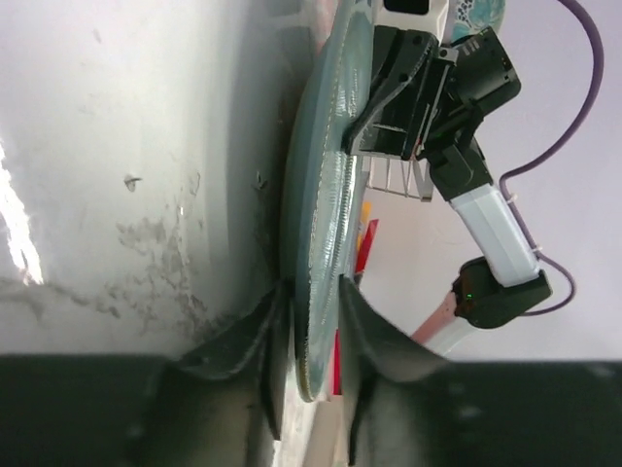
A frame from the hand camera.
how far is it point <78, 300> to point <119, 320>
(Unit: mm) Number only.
12

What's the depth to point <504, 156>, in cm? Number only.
85.6

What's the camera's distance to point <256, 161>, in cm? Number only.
14.1

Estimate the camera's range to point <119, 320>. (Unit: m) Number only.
0.070

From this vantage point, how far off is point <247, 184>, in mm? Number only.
133

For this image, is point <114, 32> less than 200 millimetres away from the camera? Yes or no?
yes

